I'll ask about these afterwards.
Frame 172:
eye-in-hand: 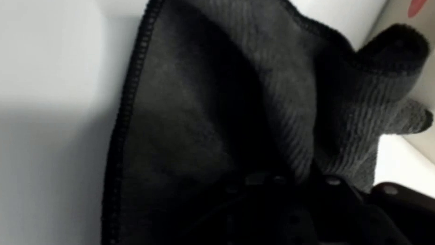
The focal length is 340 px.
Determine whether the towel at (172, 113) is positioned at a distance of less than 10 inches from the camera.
yes
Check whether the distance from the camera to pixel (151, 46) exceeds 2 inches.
yes
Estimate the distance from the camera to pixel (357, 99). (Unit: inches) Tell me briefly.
Pixel (357, 99) has a depth from the camera of 4.8 inches.
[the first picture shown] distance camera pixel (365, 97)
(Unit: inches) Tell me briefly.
The distance from the camera to pixel (365, 97) is 4.8 inches.
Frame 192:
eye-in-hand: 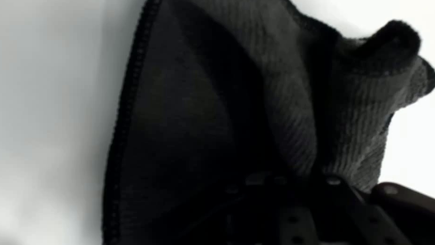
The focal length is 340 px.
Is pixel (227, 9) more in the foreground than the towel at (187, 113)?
yes
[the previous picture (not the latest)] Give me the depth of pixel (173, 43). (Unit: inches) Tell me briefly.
Looking through the camera, pixel (173, 43) is about 5.1 inches away.
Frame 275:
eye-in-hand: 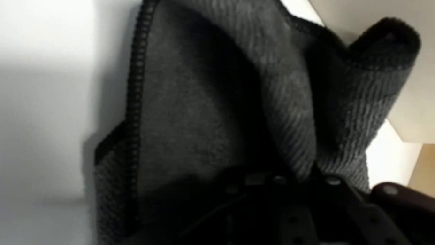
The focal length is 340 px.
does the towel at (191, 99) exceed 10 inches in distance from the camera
no
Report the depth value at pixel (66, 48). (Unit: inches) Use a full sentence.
The estimated depth of pixel (66, 48) from the camera is 5.4 inches.
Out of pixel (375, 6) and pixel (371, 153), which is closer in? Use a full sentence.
Looking at pixel (375, 6) and pixel (371, 153), what sits nearer the lens is pixel (375, 6).
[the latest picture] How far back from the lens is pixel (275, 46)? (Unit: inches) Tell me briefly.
Pixel (275, 46) is at a depth of 4.6 inches.
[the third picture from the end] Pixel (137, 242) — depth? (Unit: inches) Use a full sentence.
As far as I can tell, pixel (137, 242) is 3.7 inches from the camera.
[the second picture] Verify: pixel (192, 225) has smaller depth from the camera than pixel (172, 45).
yes
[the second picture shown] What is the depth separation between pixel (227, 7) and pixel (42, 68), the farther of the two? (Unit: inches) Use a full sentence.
Along the optical axis, pixel (42, 68) is offset behind pixel (227, 7) by 1.2 inches.
